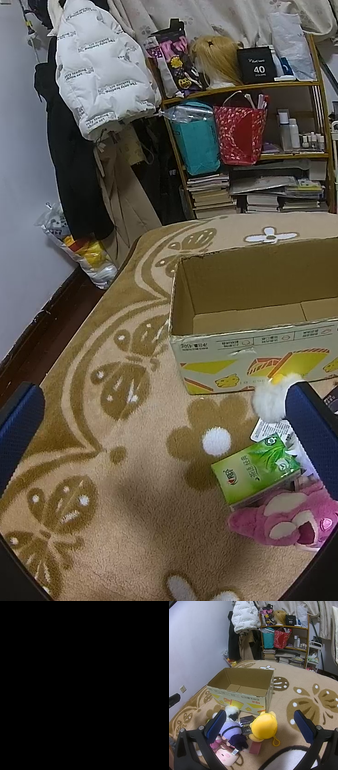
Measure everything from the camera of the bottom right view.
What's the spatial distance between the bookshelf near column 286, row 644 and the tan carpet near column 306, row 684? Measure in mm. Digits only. 828
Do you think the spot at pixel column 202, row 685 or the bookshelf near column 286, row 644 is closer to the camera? bookshelf near column 286, row 644
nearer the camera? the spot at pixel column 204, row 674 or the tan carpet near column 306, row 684 tan carpet near column 306, row 684
